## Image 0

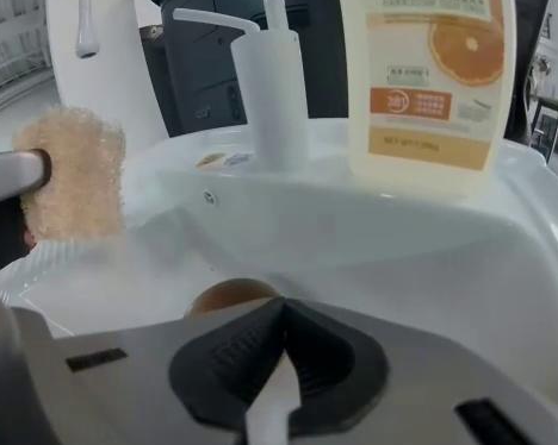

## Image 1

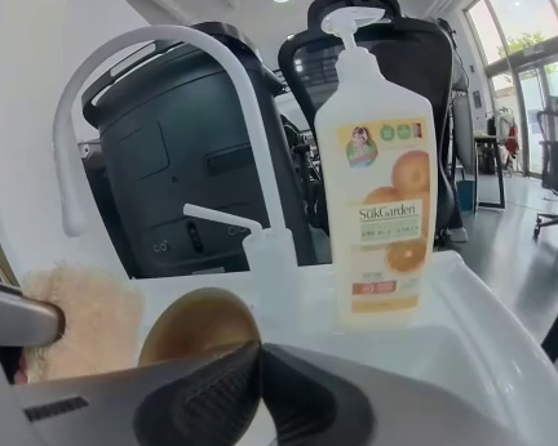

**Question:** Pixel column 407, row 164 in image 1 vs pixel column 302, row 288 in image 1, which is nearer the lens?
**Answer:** pixel column 407, row 164 in image 1

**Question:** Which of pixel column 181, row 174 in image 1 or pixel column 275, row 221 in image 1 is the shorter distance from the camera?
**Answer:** pixel column 275, row 221 in image 1

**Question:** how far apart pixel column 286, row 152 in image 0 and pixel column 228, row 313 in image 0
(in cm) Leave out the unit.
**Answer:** 12.6

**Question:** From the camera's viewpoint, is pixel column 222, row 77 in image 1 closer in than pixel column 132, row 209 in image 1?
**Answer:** Yes.

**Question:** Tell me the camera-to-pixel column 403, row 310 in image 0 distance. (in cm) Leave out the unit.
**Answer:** 13.7

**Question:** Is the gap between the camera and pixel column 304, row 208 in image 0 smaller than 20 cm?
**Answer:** Yes.

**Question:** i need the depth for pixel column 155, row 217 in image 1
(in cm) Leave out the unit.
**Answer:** 46.4

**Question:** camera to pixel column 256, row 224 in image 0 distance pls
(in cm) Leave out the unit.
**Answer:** 19.1

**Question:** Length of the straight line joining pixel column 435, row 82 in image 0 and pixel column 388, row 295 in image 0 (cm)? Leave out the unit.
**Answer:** 15.9

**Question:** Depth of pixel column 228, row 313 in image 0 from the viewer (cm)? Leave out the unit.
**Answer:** 8.6

